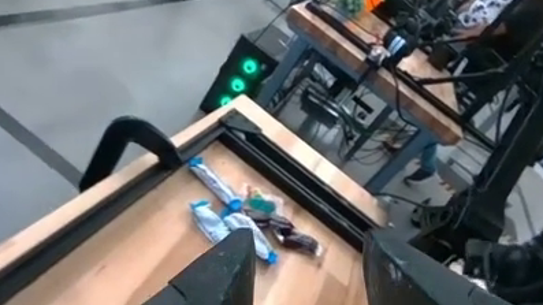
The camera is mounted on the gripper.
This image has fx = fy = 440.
Q: Is the gap between the camera and point [268, 99] smaller than 360 cm? Reply YES or NO.
A: YES
Q: Tell me if point [506, 52] is nearer to the camera than 100 cm. Reply YES or NO.
A: NO
Q: What is the distance between the camera and point [134, 231] (cm)? Tell me briefly.
A: Point [134, 231] sits 47.3 cm from the camera.
Q: Is point [272, 175] further back in the scene than point [361, 123]? Reply YES or NO.
A: NO
Q: Looking from the camera, how much further away is point [245, 211] than point [48, 250] (cm)? Tell me briefly.
A: Behind point [48, 250], at a greater camera distance, sits point [245, 211], by 19.4 cm.
